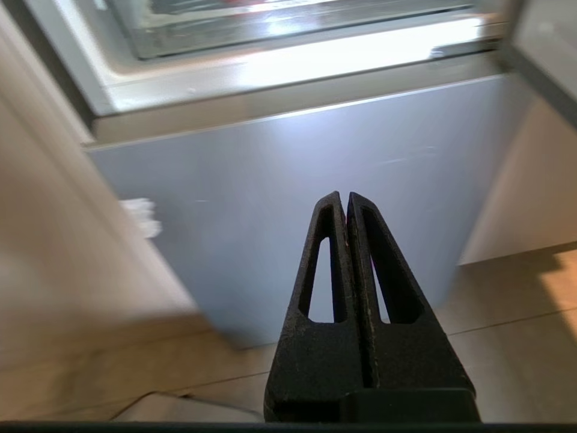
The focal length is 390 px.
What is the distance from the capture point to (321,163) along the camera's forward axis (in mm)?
573

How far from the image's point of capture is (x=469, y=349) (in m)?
1.031

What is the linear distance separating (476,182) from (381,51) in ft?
0.971

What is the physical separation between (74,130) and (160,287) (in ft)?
1.555

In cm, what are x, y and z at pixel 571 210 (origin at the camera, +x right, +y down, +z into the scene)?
(69.9, -1.6, 91.0)

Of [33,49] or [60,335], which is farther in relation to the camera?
[60,335]

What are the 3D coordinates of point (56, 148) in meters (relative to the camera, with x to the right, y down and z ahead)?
(-0.340, -0.101, 0.590)

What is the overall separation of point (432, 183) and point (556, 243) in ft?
2.166

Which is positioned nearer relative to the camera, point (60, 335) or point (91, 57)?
point (91, 57)

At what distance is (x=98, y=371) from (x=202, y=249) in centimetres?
72.0

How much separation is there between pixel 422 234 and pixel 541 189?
305 mm

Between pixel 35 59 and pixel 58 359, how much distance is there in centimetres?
100.9

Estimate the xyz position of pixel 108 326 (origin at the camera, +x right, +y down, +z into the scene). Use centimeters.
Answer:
(-48.2, 29.4, 106.9)

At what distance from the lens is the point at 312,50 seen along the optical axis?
1.670 feet

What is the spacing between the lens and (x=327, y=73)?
53.0cm

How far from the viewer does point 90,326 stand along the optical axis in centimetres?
105.2

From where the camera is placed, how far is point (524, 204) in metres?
0.854

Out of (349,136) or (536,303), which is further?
(536,303)

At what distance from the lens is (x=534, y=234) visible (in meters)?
0.978

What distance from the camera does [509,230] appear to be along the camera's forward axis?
93.8cm

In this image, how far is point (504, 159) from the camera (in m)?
0.622
